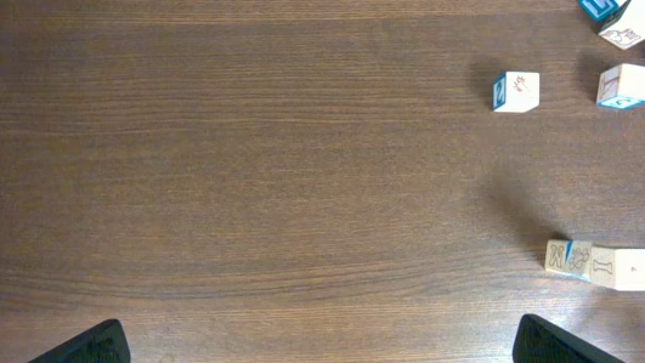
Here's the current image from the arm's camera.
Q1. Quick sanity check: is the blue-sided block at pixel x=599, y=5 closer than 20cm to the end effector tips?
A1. No

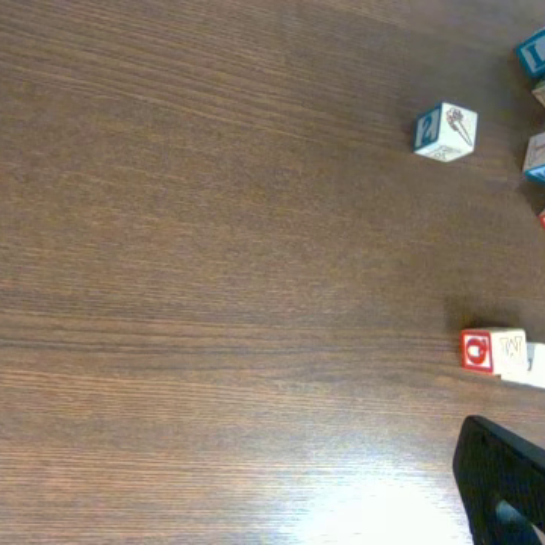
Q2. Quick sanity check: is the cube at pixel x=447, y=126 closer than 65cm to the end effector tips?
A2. Yes

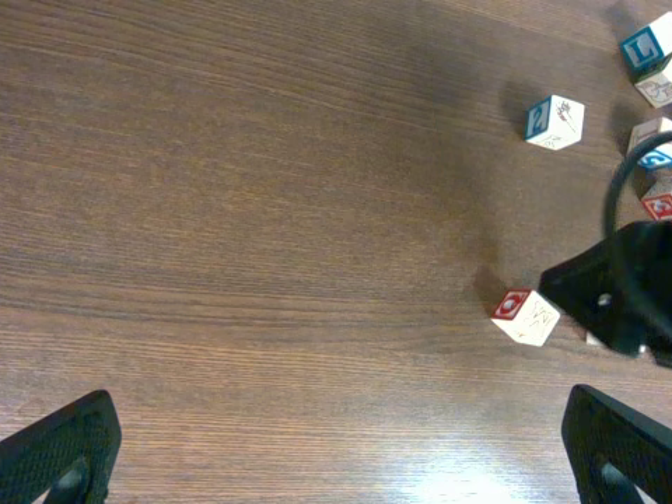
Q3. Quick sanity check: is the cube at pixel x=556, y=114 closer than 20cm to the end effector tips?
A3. No

